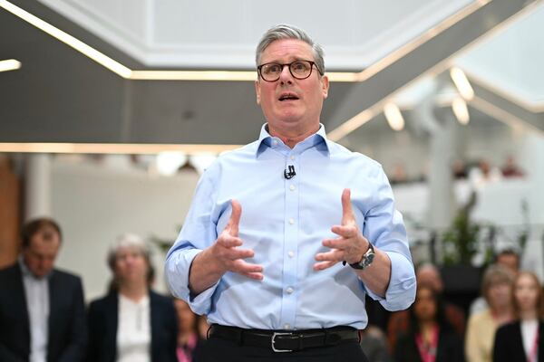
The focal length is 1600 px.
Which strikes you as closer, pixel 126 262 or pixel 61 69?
pixel 61 69

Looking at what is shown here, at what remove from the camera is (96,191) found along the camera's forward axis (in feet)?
84.4

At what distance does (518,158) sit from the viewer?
1212 inches

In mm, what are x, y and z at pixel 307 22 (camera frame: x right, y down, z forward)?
(175, -780, 7830)

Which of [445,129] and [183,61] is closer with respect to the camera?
[183,61]

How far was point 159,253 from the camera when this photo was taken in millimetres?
26720

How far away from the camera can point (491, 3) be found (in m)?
8.29

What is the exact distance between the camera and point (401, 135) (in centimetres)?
3465

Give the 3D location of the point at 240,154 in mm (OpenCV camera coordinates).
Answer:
(-90, -77, 4579)

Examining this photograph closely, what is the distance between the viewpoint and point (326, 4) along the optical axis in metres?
7.82

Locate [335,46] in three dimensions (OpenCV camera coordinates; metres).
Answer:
(0.32, -0.68, 8.10)

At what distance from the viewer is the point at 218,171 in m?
4.53

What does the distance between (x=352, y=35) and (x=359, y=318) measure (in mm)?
3969

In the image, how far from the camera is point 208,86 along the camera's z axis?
8.54 meters

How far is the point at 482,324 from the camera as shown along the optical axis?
420 inches

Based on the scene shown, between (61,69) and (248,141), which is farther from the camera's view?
(248,141)

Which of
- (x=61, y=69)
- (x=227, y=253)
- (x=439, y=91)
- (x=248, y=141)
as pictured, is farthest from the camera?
(x=439, y=91)

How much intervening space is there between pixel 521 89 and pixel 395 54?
1099cm

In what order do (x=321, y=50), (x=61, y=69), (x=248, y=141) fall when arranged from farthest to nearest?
(x=248, y=141), (x=61, y=69), (x=321, y=50)

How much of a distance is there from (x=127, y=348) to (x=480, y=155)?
25205mm

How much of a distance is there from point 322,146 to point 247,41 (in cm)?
354

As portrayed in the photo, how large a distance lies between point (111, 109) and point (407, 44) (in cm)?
162

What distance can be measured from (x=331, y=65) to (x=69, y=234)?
1578 centimetres
